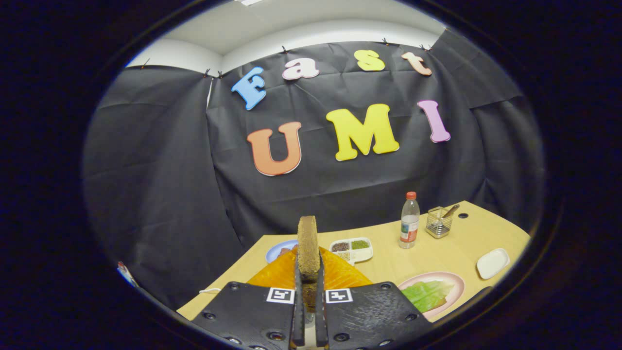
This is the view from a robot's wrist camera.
**camera to the spot at pixel 308,167 longer than camera to the orange toaster at 340,274?**
Yes

**Please compute the straight-line distance between the spot at pixel 227,195 and the orange toaster at 340,274. Tell me briefly.**
~36.2 in

**Tell me the distance from the viewpoint to the spot at pixel 394,247. Tell me briefly.**
About 18.0 in.

**Who's farther from the camera here, the spot at pixel 322,149 or the spot at pixel 296,286? Answer in a sentence.**
The spot at pixel 322,149 is further.

**Measure how far the spot at pixel 305,70 and the spot at pixel 394,247 are from each other. Tell me briefly.**
approx 45.7 in

**Estimate depth: the spot at pixel 305,70. Answer in a sentence.**
It's roughly 29.8 in from the lens.

